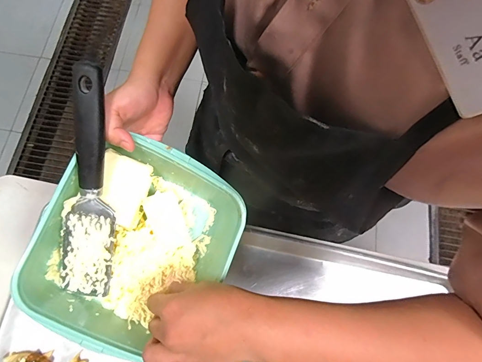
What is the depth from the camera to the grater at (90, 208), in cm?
30.6
